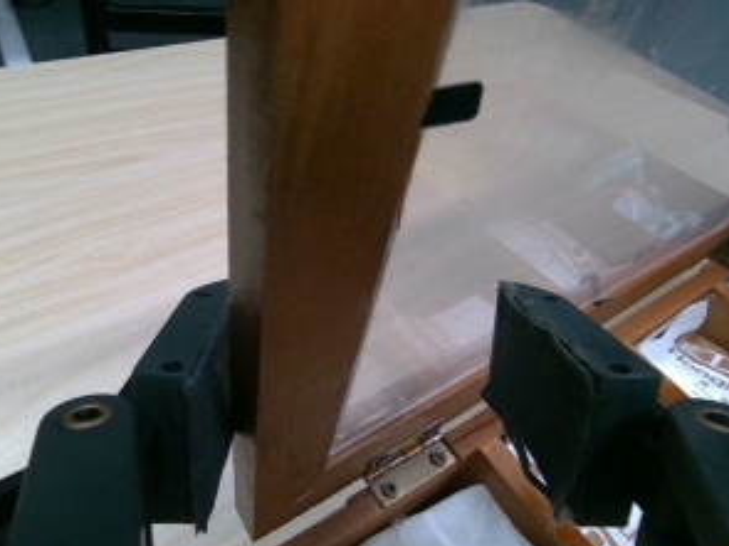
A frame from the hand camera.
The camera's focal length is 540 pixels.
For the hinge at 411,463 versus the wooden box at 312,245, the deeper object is the hinge.
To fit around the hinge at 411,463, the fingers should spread 1 centimetre.
